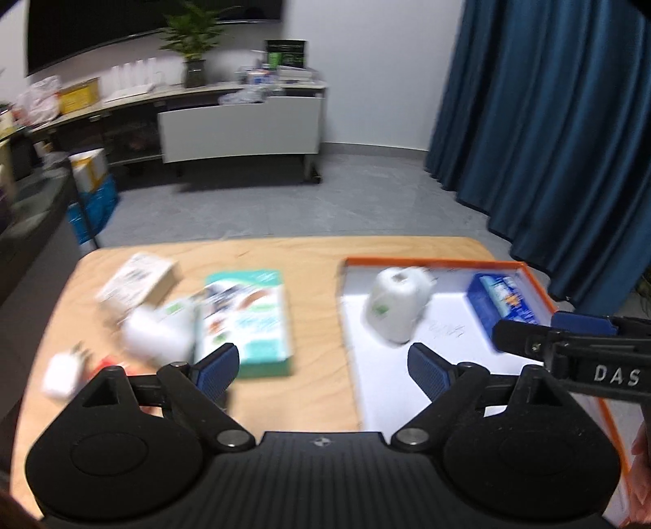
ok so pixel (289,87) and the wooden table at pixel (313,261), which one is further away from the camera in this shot Pixel (289,87)
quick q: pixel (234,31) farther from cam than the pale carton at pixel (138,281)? Yes
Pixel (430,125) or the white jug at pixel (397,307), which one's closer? The white jug at pixel (397,307)
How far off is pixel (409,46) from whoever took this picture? 116.9 cm
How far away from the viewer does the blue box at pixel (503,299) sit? 27.7 cm
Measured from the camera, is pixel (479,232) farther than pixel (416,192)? No
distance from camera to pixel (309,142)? 108.2 cm
